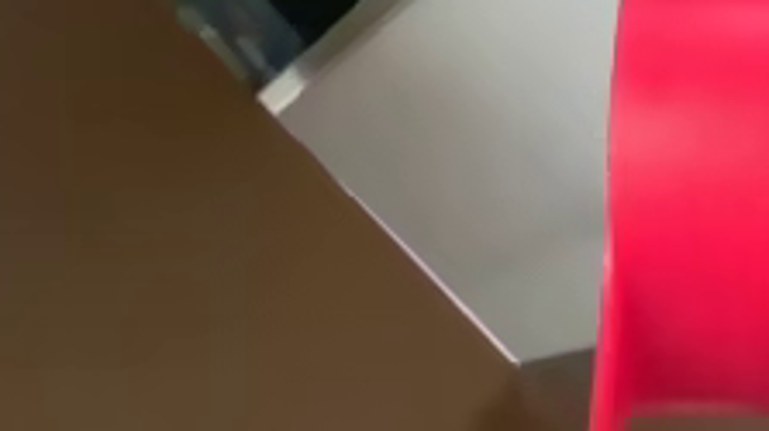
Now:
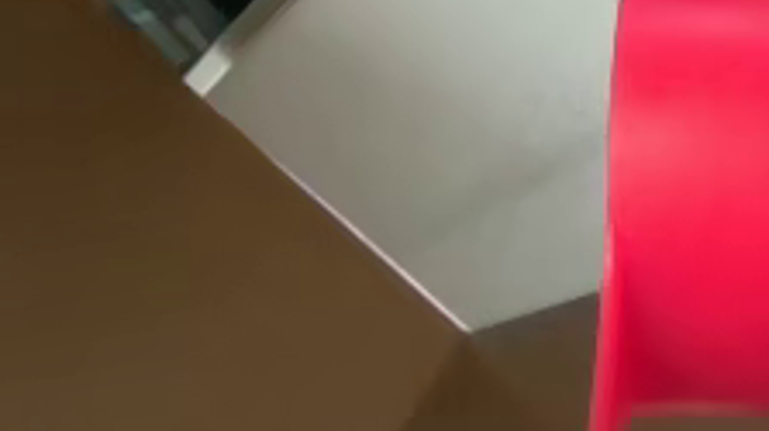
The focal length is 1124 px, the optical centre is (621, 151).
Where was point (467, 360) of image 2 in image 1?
[516, 391]
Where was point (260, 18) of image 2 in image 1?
[340, 43]
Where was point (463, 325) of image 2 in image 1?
[513, 357]
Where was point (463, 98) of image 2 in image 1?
[534, 133]
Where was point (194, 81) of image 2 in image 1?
[268, 99]
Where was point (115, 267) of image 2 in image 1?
[181, 276]
